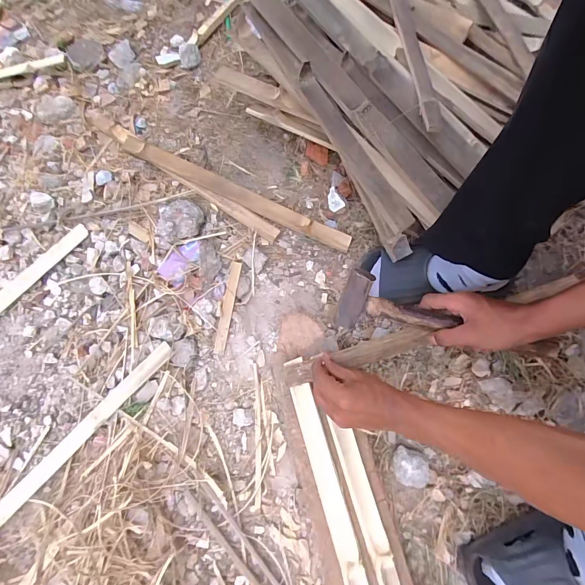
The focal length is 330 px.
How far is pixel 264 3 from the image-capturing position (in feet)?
1.81

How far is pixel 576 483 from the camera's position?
9.90 inches

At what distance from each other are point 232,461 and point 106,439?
210mm

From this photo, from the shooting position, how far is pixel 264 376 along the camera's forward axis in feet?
1.85

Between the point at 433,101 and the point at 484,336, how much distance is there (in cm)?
35.4

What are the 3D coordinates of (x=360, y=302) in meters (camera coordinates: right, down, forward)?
(0.088, 0.013, 0.427)

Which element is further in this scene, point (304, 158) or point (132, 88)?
point (132, 88)

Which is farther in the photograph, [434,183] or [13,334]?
[13,334]

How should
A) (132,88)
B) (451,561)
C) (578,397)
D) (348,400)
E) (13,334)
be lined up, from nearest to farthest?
(348,400) → (451,561) → (578,397) → (13,334) → (132,88)

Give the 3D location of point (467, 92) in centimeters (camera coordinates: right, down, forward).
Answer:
(29.4, -33.4, 55.7)

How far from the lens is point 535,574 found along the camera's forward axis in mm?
404

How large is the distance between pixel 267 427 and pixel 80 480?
11.84 inches

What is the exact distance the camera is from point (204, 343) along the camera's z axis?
1.923 feet

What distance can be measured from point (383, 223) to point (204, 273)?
31.8cm

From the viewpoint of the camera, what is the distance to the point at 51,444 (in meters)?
0.54

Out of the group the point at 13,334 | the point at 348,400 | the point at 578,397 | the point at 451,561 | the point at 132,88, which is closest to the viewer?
the point at 348,400

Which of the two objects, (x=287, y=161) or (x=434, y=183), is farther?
(x=287, y=161)

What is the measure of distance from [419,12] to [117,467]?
0.92 metres

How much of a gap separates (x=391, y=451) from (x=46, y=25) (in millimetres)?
1168

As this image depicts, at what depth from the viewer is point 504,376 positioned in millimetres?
511

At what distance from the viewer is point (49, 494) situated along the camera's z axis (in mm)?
512

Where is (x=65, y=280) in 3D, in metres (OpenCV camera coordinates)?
(-0.424, -0.021, 0.621)

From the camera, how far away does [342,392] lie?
0.40 meters
